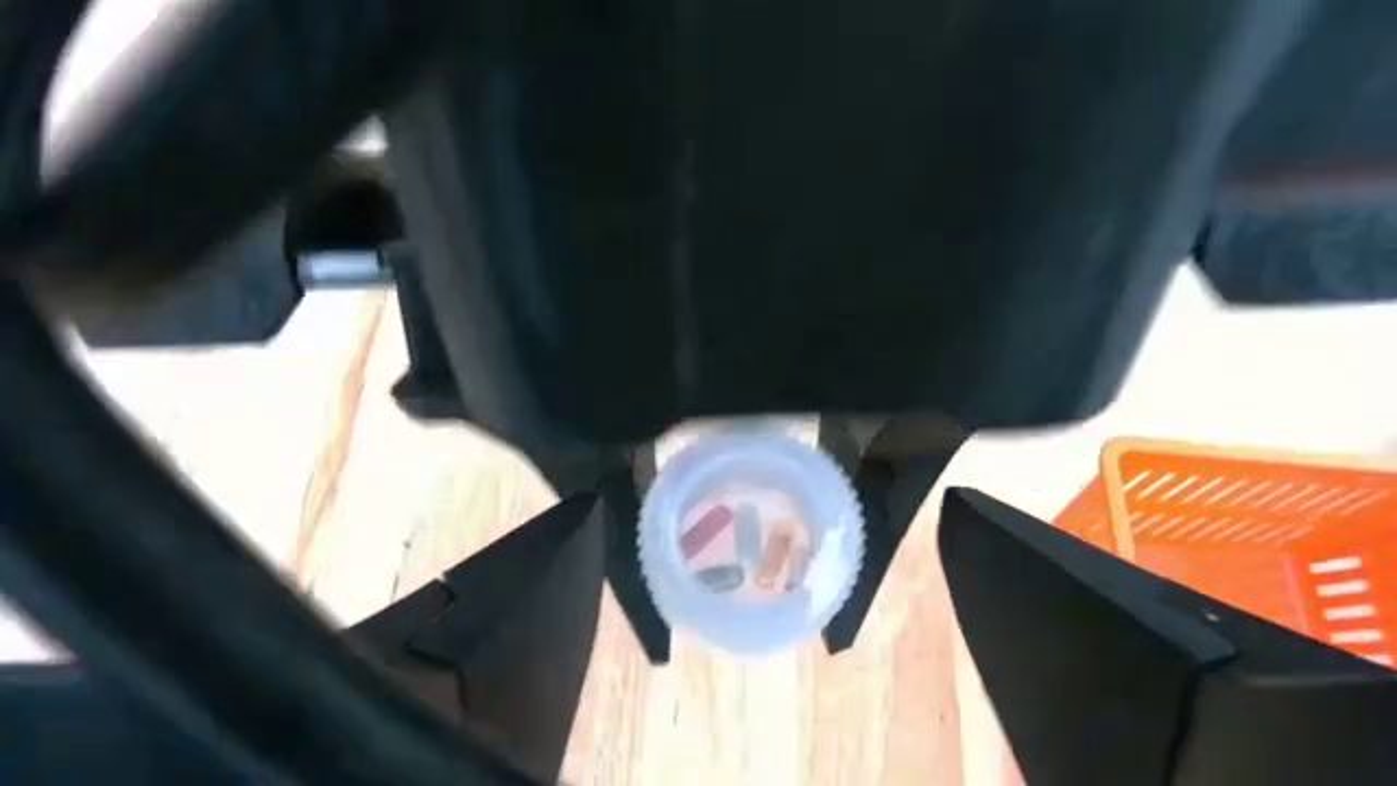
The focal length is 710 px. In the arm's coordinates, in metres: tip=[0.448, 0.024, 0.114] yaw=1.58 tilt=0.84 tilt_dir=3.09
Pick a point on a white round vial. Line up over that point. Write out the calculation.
White round vial: pixel (749, 514)
Spot straight below the gripper: (769, 517)
Offset right in the picture ~ -0.003 m
Offset up in the picture ~ 0.000 m
Picture right, in the arm's axes = (cos(yaw), sin(yaw)) = (cos(1.58), sin(1.58)) = (-0.009, 1.000)
Picture up, in the arm's axes = (-sin(yaw), cos(yaw)) = (-1.000, -0.009)
Move = offset right * picture right + offset up * picture up = -0.003 * (-0.009, 1.000) + 0.000 * (-1.000, -0.009) = (0.000, -0.003) m
Target = tip + move = (0.448, 0.024) + (0.000, -0.003) = (0.448, 0.021) m
Distance to move = sqrt(0.000**2 + (-0.003)**2) = 0.003 m
Already lined up (within 0.02 m)? 0.003 < 0.02, so yes
